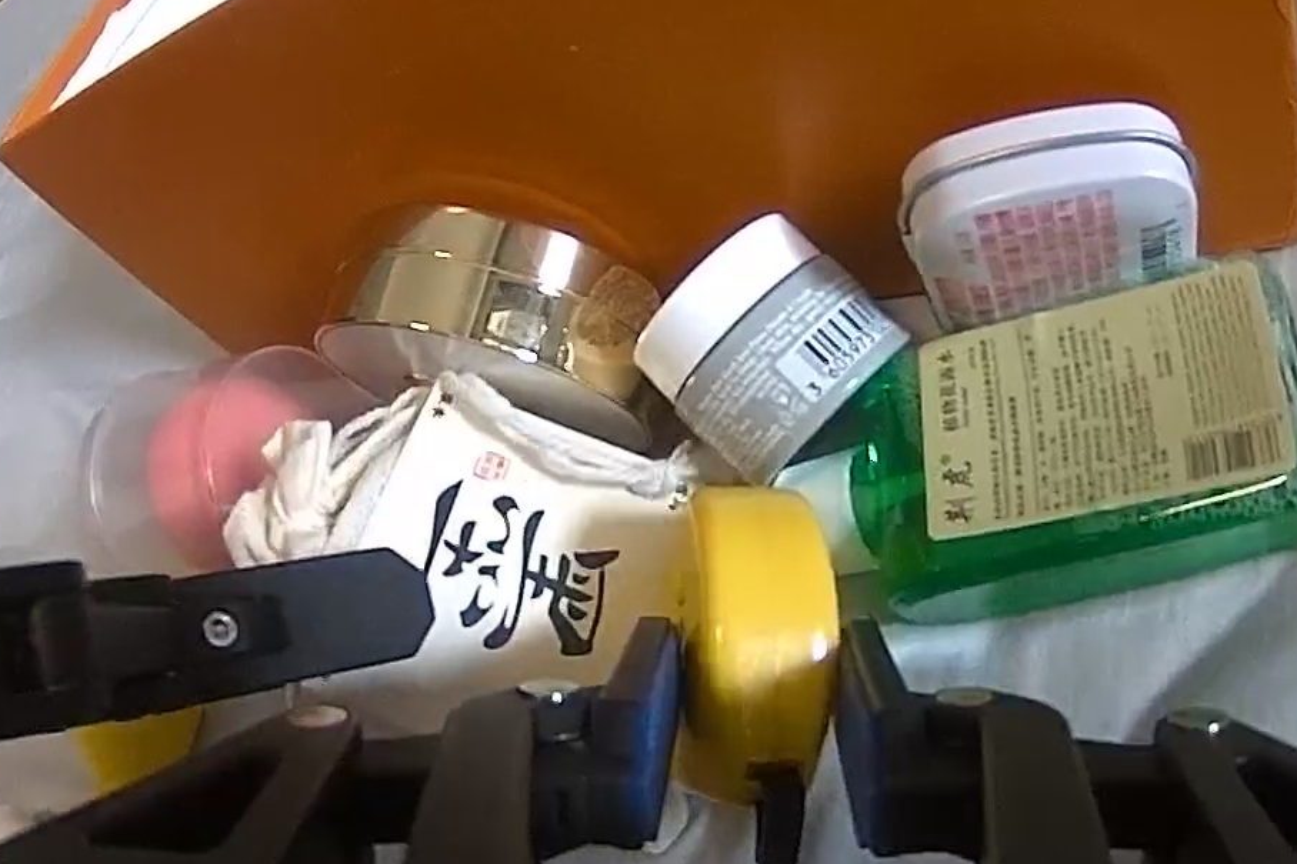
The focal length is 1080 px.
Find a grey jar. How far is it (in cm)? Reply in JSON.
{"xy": [764, 342], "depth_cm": 17.5}
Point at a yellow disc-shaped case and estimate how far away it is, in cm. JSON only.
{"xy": [756, 627], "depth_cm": 12.5}
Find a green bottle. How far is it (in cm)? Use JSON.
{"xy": [1093, 459], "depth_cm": 15.5}
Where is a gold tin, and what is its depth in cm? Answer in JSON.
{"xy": [493, 299], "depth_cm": 19.4}
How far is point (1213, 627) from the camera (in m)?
0.157
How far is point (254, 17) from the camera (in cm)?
17.1
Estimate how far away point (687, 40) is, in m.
0.164
